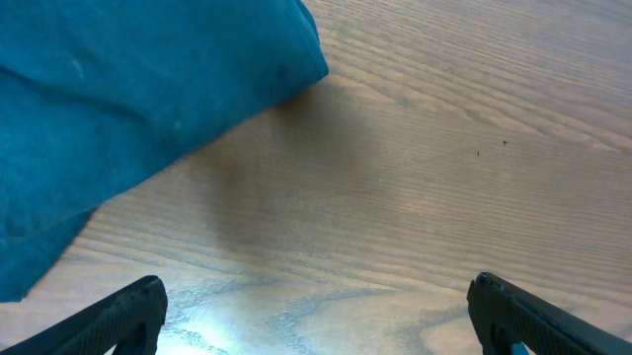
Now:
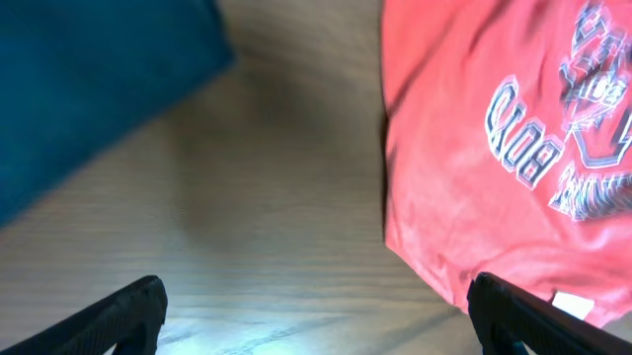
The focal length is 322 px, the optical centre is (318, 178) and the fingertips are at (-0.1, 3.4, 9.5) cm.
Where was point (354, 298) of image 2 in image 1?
[401, 277]
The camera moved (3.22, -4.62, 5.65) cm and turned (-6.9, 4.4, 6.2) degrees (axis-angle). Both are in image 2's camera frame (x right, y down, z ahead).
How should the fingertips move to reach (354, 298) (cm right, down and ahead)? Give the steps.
Same point in image 1: (401, 277)
Lens distortion: small
Corrected for the turn = (401, 277) rotated by (6.9, -4.4, -6.2) degrees = (381, 227)
Parallax in y = 227 - 298 = -71 px
Pixels from centre = 227 - 178 = 49 px
Depth = (focal length * move down - pixels from centre * move ahead) / parallax = (322 * (-4.62) - 49 * 5.65) / (-71) = (-1487.64 - 276.85) / (-71) = -1764.49 / (-71) = 24.9 cm
Right of the camera = (x - centre x) * depth / focal length = (354 - 318) * 24.9 / 322 = 2.8 cm
Down from the camera = (y - centre y) * depth / focal length = (298 - 178) * 24.9 / 322 = 9.3 cm
Offset = (right, down, depth) - fingertips = (2.8, 9.3, 24.9) - (-0.1, 3.4, 9.5) = (2.9, 5.9, 15.4) cm
Is that point where the fingertips would close? no
